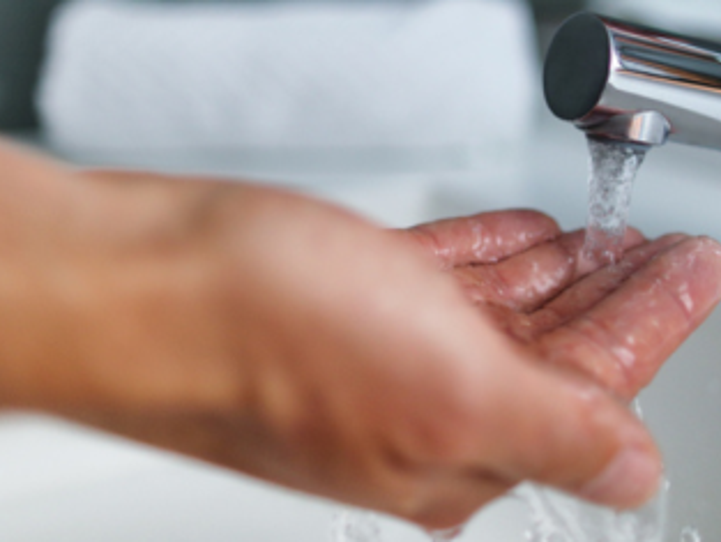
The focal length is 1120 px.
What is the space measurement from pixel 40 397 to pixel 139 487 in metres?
0.33

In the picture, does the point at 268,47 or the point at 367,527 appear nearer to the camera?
the point at 367,527

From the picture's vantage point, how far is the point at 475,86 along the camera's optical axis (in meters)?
0.76

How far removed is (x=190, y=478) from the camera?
59 centimetres

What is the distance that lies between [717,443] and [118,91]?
480 millimetres

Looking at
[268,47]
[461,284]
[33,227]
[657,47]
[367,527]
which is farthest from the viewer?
[268,47]

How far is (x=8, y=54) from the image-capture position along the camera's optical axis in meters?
0.96

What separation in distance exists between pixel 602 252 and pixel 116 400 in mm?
232

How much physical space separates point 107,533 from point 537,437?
1.11ft

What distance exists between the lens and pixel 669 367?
53 centimetres

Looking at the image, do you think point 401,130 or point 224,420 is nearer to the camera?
point 224,420

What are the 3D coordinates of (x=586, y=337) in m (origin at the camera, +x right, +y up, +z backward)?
(0.07, -0.02, -0.36)

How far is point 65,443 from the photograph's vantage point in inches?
23.2

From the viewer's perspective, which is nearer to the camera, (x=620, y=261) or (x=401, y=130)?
(x=620, y=261)

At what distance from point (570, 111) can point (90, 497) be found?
1.14 ft

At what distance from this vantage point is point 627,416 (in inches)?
11.6

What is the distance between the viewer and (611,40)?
0.34 metres

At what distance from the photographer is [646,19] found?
857 millimetres

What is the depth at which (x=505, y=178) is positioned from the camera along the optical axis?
2.50 feet

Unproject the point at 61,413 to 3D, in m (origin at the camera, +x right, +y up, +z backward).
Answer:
(-0.07, -0.04, -0.28)

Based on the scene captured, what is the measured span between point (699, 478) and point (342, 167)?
38cm

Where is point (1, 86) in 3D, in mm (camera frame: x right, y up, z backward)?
(-305, 157, -961)

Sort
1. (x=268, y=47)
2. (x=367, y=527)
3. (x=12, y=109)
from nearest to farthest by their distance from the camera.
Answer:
(x=367, y=527) → (x=268, y=47) → (x=12, y=109)
